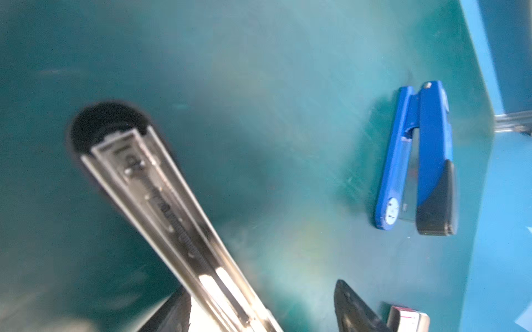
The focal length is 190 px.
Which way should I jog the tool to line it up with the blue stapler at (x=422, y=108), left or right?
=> Right.
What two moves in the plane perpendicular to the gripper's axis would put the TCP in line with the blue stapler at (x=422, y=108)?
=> 16.7 cm right, 6.5 cm up.
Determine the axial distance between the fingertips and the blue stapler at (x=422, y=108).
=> 13.9 cm.
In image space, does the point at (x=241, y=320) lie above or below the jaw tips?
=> Below.
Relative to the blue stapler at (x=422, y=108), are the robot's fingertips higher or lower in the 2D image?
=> Lower.
